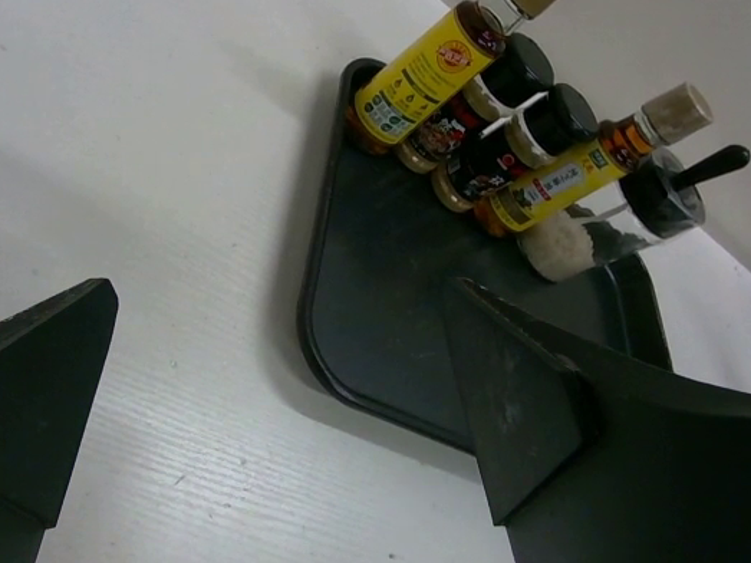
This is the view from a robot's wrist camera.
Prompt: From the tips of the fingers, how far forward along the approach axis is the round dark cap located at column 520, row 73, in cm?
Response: 18.8 cm

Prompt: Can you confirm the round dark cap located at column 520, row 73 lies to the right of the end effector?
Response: Yes

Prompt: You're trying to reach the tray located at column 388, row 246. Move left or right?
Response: Right

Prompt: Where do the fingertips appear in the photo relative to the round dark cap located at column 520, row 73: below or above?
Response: Below

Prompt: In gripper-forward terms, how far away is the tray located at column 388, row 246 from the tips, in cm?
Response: 12.9 cm

